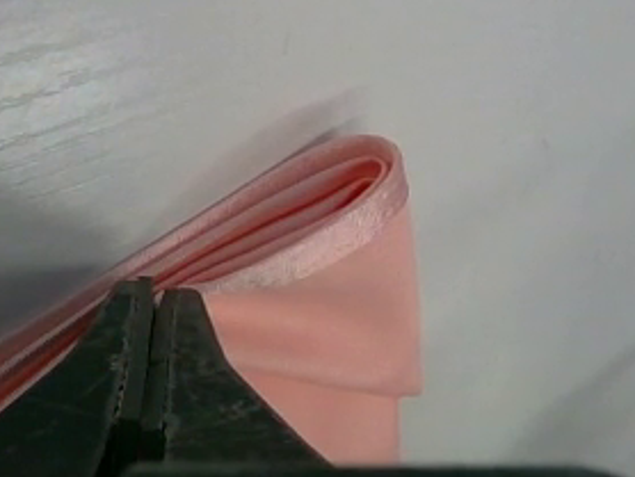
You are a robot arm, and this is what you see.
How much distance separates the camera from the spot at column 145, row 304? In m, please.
It's about 0.13 meters away.

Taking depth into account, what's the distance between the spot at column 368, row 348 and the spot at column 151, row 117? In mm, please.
My estimate is 86 millimeters.

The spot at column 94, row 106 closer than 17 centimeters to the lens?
Yes.

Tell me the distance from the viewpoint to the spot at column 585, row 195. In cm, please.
Close to 27 centimeters.

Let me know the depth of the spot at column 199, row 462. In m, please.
Depth: 0.08 meters.

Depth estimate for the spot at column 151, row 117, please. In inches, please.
About 6 inches from the camera.

